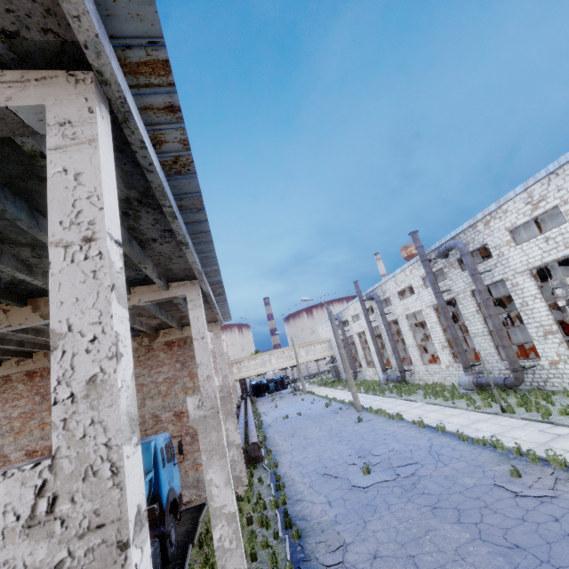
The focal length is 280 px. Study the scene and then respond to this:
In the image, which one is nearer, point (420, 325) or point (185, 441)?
point (185, 441)

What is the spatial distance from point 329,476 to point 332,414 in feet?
41.7

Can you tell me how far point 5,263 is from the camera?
526 centimetres

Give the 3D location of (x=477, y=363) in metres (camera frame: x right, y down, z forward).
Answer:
(14.55, 5.92, 21.41)

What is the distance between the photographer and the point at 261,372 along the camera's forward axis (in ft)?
168

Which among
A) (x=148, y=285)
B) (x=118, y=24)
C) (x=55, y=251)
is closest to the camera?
(x=55, y=251)

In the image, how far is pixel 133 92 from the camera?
287 centimetres

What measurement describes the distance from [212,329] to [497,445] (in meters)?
13.2

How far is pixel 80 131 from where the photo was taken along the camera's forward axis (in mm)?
2363

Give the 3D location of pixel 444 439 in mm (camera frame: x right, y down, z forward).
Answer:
(7520, 7311, 13406)

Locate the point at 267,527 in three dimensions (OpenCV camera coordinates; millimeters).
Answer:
(-580, 8133, 9516)

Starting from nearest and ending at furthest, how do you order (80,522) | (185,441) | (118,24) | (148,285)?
(80,522) → (118,24) → (148,285) → (185,441)

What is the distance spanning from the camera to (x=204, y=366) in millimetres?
7562

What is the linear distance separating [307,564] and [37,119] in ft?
34.4

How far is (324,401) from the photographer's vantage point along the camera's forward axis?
32.8m

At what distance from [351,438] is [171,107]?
18500 millimetres

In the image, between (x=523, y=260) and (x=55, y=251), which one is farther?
(x=523, y=260)

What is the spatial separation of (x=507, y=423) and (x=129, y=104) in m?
18.1

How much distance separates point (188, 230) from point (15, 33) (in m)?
3.51

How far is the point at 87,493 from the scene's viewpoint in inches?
65.2

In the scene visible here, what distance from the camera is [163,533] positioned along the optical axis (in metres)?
8.64

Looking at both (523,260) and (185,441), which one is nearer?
(185,441)

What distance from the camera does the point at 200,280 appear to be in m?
7.68
